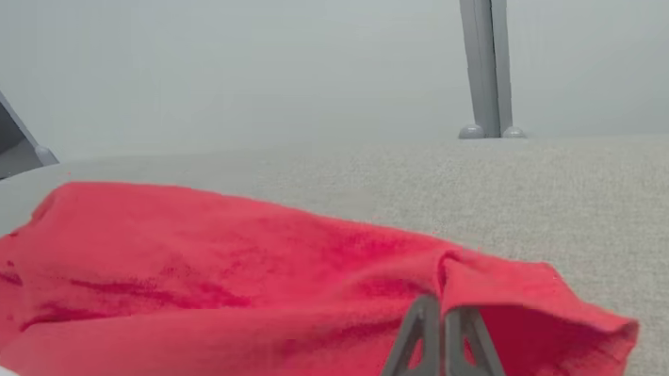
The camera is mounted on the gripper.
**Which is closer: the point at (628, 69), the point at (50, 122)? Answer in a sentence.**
Between the point at (50, 122) and the point at (628, 69), the nearer to the camera turns out to be the point at (628, 69).

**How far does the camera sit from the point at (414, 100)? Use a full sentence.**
The distance between the camera and the point at (414, 100) comes out to 29 inches.

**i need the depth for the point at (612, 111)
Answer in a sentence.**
The range from the camera to the point at (612, 111) is 23 inches.

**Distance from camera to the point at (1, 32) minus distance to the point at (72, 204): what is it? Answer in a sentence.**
Along the optical axis, the point at (1, 32) is offset behind the point at (72, 204) by 31 inches.

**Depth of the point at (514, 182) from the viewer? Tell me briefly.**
The depth of the point at (514, 182) is 12 inches.

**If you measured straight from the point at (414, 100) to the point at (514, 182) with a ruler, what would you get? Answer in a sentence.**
Measured point to point, the point at (414, 100) and the point at (514, 182) are 18 inches apart.

